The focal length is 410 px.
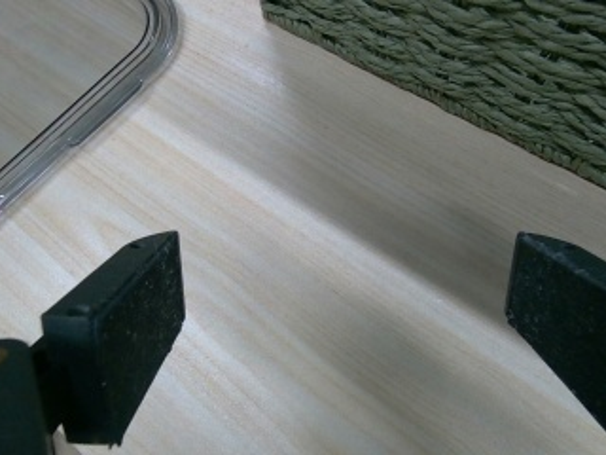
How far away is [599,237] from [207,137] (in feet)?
0.492

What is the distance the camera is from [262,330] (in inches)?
5.76

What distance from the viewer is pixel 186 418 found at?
0.466 ft

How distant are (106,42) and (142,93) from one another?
36 mm

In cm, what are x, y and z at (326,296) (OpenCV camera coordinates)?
(0.8, 2.5, 14.6)

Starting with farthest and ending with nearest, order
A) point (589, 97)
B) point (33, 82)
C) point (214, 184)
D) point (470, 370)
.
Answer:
1. point (33, 82)
2. point (214, 184)
3. point (470, 370)
4. point (589, 97)

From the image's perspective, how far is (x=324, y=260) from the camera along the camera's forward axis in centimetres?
15.0

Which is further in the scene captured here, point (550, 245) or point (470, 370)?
point (470, 370)

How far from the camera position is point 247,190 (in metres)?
0.161

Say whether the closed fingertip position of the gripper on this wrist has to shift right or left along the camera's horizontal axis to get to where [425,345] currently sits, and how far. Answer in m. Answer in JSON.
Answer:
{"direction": "right", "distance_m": 0.030}

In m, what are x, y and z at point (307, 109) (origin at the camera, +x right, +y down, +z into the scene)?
(0.002, -0.048, 0.167)

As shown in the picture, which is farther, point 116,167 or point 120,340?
point 116,167

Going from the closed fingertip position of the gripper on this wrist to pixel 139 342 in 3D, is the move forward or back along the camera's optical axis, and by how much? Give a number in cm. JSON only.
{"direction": "back", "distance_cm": 3.7}

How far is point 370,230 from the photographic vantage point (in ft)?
0.492

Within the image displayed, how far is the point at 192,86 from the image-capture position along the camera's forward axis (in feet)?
0.585

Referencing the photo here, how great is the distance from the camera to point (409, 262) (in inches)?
5.70

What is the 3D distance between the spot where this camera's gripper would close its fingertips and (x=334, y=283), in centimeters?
3.7

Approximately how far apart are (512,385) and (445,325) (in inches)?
1.06

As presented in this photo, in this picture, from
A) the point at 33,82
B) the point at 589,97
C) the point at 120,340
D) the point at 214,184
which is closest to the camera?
the point at 120,340

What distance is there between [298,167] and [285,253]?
1.34 inches

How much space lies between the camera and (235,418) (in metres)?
0.140

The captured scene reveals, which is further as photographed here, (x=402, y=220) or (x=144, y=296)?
(x=402, y=220)

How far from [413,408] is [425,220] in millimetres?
64

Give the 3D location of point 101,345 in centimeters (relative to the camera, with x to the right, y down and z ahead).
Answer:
(-3.1, 1.8, 6.3)

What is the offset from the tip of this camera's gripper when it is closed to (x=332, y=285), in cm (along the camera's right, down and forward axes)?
(0.0, 1.2, 3.5)

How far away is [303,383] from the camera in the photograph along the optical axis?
0.457 ft

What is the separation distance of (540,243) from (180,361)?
12.1 centimetres
